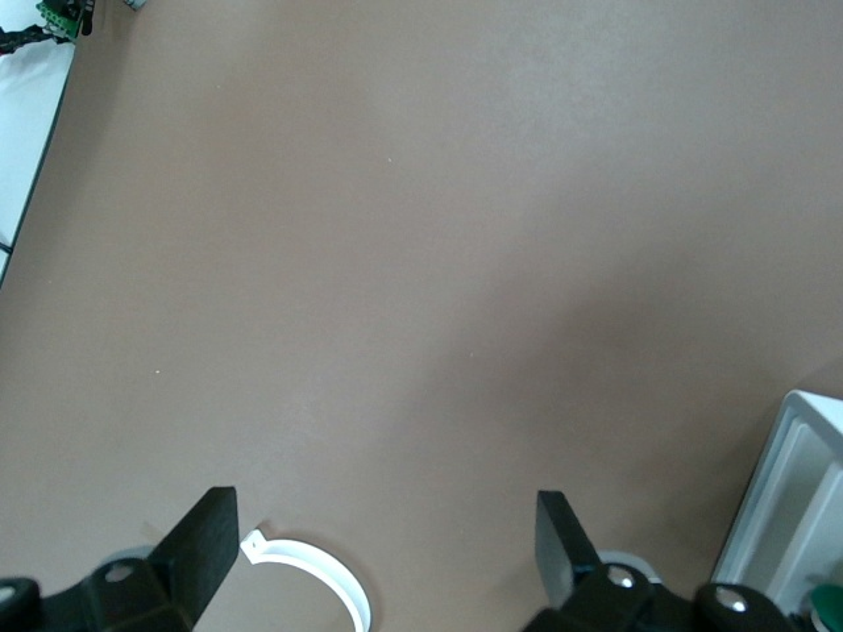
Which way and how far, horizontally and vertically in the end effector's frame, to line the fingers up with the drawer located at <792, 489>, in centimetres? To line the gripper up with the drawer located at <792, 489> in its own frame, it should move 25.5 cm to the right and 7.2 cm down.
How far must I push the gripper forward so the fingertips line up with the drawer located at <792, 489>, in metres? The forward distance from the fingertips along the tool axis to the drawer located at <792, 489> is 0.159 m.
